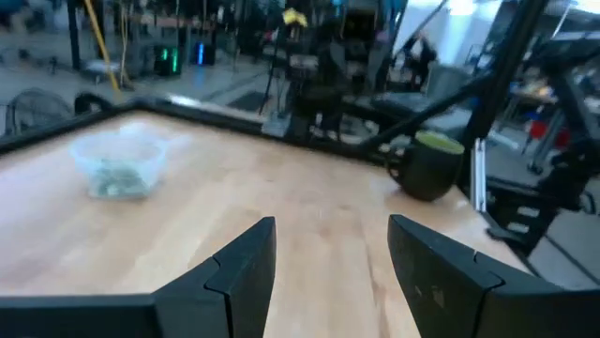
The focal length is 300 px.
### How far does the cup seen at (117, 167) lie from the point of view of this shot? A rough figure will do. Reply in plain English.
Roughly 34 cm.

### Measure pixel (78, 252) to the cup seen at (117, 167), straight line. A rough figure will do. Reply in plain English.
About 10 cm.

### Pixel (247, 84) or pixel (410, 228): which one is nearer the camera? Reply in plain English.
Pixel (410, 228) is in front.

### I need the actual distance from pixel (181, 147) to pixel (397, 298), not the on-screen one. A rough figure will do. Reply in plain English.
approx 42 cm

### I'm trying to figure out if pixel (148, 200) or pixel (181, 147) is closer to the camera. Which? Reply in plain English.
That would be pixel (148, 200).

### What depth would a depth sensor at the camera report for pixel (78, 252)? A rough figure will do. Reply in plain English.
Somewhere near 28 cm.

